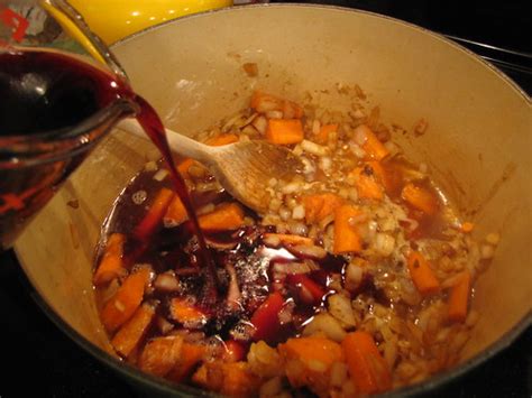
The chopped carrot near x=125, y=299 appears at a camera distance of 19.0 in.
The camera depth at the wooden spoon handle near x=173, y=141 is 19.1 in.
From the viewpoint of this photo, the surface at x=432, y=145 is 21.8 in away.
